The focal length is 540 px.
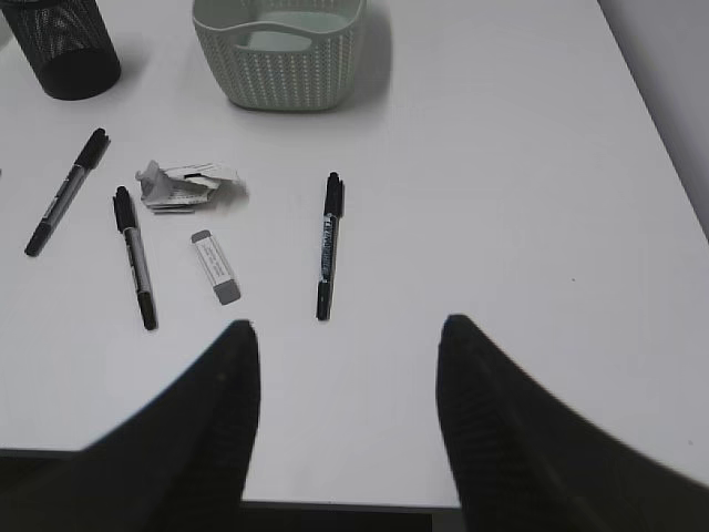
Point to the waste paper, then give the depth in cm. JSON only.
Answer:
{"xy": [187, 187], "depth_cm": 44.4}

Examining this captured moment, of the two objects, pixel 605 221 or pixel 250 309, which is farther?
pixel 605 221

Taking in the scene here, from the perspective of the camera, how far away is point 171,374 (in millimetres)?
355

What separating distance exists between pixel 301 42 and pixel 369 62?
126 millimetres

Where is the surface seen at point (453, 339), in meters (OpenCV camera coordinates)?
(0.019, 0.018, 0.107)

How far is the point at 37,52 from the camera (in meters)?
0.490

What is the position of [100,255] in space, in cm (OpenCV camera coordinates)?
(-19.4, 0.8, 41.4)

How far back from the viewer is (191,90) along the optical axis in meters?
0.539

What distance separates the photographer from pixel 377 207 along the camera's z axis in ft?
1.454

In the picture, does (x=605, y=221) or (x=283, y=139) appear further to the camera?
(x=283, y=139)

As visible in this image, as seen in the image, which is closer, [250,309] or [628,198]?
[250,309]

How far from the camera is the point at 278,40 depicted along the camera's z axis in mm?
470

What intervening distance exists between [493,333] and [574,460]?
312mm

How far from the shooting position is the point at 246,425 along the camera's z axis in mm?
106

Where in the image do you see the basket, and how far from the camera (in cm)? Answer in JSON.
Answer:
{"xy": [279, 55], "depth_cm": 45.5}

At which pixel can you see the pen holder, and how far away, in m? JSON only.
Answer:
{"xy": [65, 47], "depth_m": 0.493}

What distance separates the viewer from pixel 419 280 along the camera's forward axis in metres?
0.399

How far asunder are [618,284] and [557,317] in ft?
0.187

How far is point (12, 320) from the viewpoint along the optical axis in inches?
14.93

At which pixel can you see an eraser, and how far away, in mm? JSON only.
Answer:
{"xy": [217, 268], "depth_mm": 393}

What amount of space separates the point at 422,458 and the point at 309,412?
7.3 centimetres
